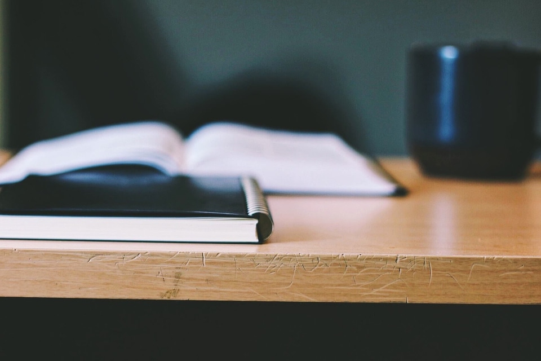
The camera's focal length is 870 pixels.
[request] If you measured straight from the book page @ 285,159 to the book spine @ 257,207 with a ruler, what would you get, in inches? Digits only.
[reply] 5.8
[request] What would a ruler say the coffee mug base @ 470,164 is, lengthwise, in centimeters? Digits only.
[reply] 8.3
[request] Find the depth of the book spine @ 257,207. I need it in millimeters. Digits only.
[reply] 439
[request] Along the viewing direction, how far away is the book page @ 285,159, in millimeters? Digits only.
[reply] 583
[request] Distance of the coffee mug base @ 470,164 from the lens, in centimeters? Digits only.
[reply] 62.6
